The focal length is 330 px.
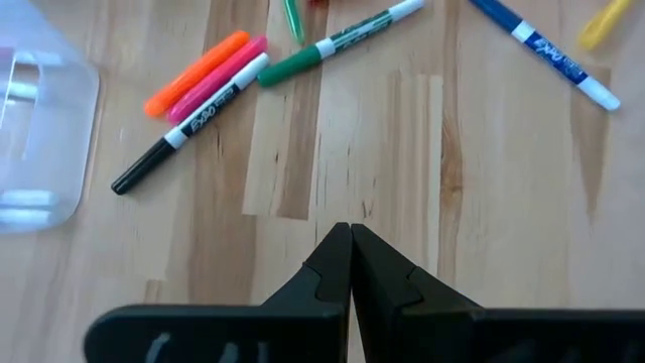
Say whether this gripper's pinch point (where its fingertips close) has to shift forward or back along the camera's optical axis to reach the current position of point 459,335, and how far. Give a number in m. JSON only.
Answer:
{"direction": "back", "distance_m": 0.069}

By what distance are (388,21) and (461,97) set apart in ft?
0.250

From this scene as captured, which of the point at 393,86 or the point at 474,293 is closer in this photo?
the point at 474,293

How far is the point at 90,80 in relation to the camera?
0.230 metres

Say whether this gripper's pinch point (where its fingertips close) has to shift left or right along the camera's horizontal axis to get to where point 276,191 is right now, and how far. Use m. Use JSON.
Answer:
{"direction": "left", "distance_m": 0.043}

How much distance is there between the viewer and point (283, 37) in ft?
0.786

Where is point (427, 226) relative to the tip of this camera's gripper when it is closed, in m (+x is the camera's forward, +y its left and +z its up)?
(0.109, -0.059, -0.009)

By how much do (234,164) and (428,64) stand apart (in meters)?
0.158

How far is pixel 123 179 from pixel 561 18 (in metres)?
0.338

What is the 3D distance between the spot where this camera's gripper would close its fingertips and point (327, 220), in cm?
10.9

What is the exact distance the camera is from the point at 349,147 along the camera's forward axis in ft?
0.743

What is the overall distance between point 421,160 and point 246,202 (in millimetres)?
123

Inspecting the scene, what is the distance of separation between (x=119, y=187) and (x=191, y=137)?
0.056 meters

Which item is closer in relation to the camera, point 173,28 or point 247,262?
point 247,262

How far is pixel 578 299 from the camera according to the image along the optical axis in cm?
21.3

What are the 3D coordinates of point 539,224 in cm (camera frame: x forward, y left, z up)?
(22.0, -14.6, -2.7)

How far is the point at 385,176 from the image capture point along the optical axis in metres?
0.224

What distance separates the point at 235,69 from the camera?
8.99 inches

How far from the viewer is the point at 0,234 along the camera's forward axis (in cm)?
21.1

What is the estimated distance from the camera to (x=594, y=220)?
22.1 cm

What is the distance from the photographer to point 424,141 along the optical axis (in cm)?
22.8

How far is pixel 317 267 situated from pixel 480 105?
0.692 ft

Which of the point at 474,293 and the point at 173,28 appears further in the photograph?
the point at 173,28

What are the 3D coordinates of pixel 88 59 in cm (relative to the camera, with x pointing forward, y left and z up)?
(23.4, 17.1, 9.1)

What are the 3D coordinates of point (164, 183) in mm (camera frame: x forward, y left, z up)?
(220, 108, 1)
